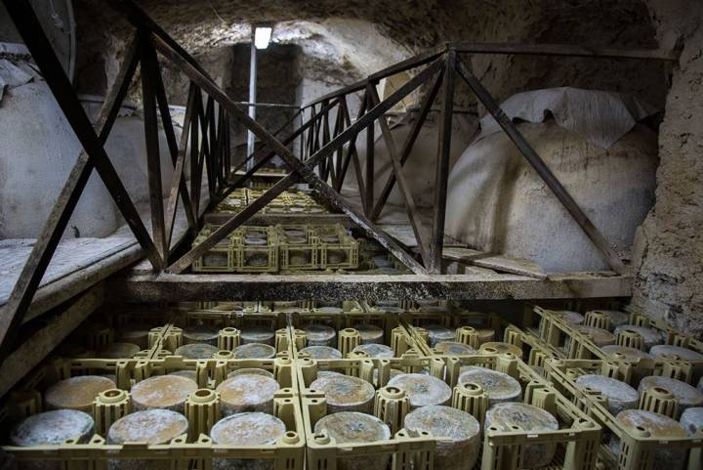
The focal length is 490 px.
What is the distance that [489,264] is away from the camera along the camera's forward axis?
348 cm

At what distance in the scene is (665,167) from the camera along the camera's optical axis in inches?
129

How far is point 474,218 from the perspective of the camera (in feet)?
14.1

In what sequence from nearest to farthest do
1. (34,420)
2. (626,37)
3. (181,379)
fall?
(34,420), (181,379), (626,37)

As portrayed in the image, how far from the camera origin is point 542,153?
395 cm

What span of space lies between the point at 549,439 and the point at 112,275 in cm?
239

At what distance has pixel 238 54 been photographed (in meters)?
16.4

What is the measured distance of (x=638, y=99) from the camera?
13.7ft

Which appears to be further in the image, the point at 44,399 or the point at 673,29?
the point at 673,29

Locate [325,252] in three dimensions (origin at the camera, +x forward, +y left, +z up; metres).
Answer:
(3.72, 0.20, -0.13)

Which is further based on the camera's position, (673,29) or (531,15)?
(531,15)

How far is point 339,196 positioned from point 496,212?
1394mm

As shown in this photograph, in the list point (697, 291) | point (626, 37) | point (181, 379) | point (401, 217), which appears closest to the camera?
point (181, 379)

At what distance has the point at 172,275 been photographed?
293 centimetres

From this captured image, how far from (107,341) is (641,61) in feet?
17.2

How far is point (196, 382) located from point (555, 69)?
4731 millimetres

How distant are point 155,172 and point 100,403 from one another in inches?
55.7

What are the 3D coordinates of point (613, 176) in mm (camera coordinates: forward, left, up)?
(3766, -2025, 452)

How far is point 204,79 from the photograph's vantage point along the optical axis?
290cm

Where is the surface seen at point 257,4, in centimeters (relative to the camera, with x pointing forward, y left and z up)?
(877, 170, 415)

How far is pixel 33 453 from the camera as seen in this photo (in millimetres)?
1556

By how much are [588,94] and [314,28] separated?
32.9 ft

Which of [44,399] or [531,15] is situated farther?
[531,15]
